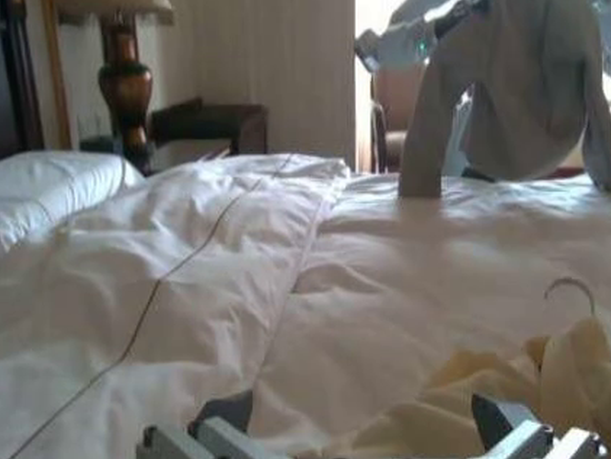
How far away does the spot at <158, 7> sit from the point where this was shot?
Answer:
1.95 m
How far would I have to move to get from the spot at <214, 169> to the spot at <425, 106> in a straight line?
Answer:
0.61 m
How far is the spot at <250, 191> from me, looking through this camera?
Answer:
1.17 m
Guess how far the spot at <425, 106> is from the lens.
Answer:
1.31 m
